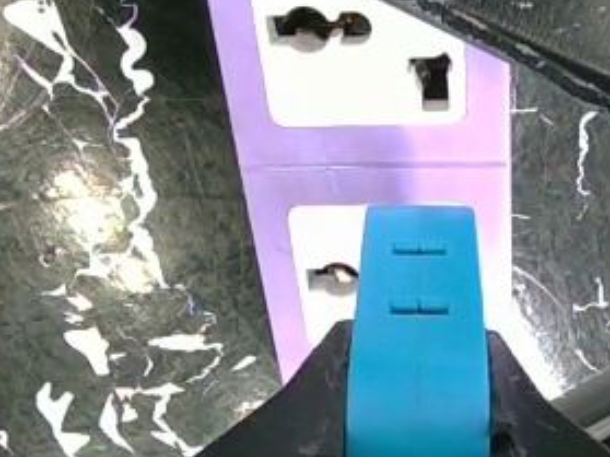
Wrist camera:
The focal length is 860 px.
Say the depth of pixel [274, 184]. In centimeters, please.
roughly 15.7 centimeters
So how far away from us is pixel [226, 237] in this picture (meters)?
roughly 0.196 meters
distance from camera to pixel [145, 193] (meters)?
roughly 0.188 meters
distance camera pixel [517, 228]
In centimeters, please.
roughly 20.9 centimeters
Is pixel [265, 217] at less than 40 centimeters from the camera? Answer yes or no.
yes
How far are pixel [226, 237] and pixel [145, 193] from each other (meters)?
roughly 0.021 meters
